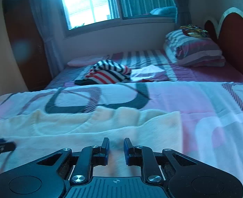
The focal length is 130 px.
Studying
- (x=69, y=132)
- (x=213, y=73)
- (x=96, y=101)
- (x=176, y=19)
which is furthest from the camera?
(x=176, y=19)

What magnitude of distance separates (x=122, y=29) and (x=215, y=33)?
1.164 m

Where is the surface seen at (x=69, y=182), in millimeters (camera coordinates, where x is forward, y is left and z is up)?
(50, 25, -41)

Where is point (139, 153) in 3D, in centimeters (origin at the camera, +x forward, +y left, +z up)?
(9.1, -1.4, -4.0)

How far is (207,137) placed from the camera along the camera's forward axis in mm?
149

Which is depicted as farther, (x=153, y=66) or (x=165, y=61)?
(x=165, y=61)

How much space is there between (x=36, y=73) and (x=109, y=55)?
134.5cm

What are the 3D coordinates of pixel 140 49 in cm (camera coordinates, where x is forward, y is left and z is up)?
(163.0, -24.7, 65.5)

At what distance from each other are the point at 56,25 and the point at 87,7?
531 mm

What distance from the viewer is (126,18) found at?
1.477 metres

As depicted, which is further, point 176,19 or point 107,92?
point 176,19

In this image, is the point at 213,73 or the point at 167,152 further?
the point at 213,73

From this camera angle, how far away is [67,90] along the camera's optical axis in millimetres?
338

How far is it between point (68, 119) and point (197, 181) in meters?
0.224

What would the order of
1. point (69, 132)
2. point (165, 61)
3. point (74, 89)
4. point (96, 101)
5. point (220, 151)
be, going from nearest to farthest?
point (220, 151) < point (69, 132) < point (96, 101) < point (74, 89) < point (165, 61)

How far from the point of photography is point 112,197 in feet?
0.136

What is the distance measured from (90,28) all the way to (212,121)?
180.5 centimetres

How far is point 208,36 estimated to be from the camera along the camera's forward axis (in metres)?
0.936

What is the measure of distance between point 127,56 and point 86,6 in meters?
1.101

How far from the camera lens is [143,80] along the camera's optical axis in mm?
808

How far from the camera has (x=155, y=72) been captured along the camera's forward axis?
2.862 feet

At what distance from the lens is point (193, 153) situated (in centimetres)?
13.4

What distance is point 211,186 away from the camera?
0.128 feet
